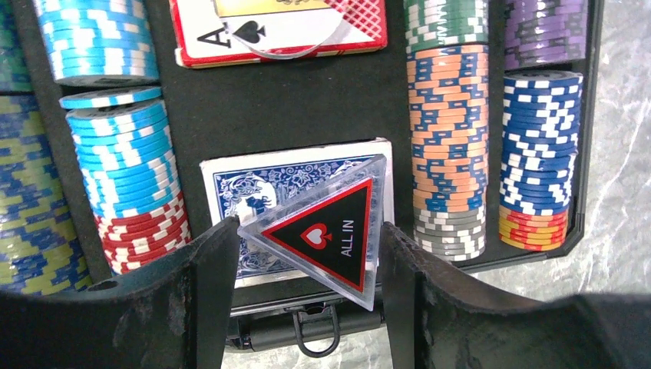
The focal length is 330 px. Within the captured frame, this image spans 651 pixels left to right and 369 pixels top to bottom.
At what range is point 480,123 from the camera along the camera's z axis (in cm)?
15.5

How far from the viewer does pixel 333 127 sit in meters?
0.161

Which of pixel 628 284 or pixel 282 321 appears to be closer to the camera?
pixel 282 321

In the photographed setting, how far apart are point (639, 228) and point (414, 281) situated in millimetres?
298

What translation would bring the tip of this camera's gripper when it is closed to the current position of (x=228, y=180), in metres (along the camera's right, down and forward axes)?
(-0.038, -0.020, 0.004)

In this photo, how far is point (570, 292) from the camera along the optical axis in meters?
0.275

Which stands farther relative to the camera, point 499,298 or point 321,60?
point 321,60

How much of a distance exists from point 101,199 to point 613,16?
33.0 centimetres

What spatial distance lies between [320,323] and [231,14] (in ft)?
0.609

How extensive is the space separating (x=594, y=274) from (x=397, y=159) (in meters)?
0.233

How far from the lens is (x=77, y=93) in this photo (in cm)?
14.2

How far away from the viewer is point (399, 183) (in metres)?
0.173

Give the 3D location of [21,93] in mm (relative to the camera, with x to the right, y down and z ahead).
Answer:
(-125, -38, 135)

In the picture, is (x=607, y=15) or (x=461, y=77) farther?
(x=607, y=15)

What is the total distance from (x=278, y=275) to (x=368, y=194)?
0.213 ft

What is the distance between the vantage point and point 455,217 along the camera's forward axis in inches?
6.50

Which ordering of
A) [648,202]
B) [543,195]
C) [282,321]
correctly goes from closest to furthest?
1. [543,195]
2. [282,321]
3. [648,202]

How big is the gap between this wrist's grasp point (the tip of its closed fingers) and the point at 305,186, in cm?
2.0

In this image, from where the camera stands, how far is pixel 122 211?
14.1 cm

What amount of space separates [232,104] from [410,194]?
100 mm

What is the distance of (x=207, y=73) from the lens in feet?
0.484

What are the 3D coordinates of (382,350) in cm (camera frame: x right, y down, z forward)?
(4.6, 12.8, 25.9)

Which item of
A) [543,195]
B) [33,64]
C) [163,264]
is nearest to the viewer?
[163,264]

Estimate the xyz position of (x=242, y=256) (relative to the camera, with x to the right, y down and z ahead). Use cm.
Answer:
(-4.0, 3.4, 16.3)

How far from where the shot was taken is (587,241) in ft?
0.871

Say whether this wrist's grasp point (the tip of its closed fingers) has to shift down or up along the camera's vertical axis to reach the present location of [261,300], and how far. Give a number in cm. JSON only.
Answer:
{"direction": "down", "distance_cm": 4.4}

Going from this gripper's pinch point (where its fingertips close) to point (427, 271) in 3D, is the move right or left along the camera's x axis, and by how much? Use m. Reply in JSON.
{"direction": "right", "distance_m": 0.033}
